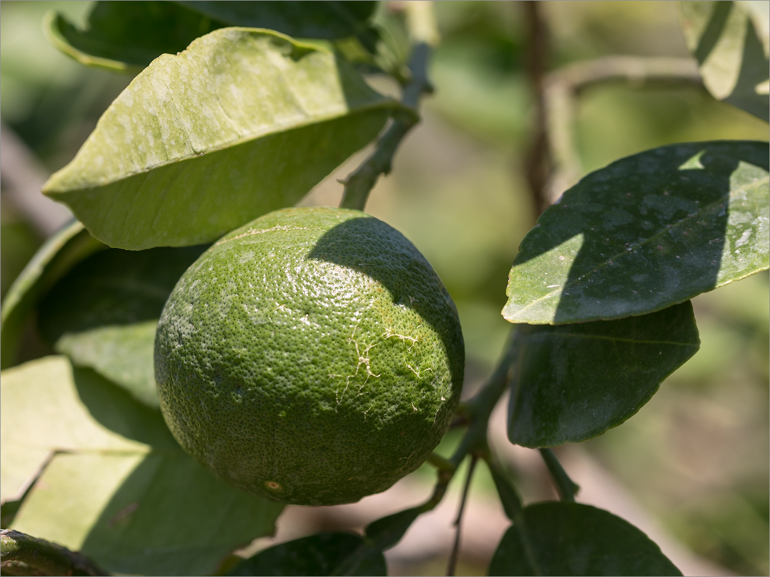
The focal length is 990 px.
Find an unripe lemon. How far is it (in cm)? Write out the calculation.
Pixel: (310, 357)
Edges: (157, 373), (462, 339)
Size in pixels = √((462 − 157)² + (373 − 339)²) = 307 px
Physical size ≈ 6.0 cm
Distance = focal length × physical size ÷ size in pixels = 990 × 6.0 ÷ 307 = 19.3 cm
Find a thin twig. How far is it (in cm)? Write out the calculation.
Pixel: (389, 137)
Edges: (352, 208), (429, 48)
Size in pixels = √((429 − 352)² + (208 − 48)²) = 178 px
Physical size ≈ 4.2 cm
Distance = focal length × physical size ÷ size in pixels = 990 × 4.2 ÷ 178 = 23.4 cm
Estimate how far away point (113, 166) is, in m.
0.17
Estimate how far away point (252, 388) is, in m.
0.19
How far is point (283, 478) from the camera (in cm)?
19.3
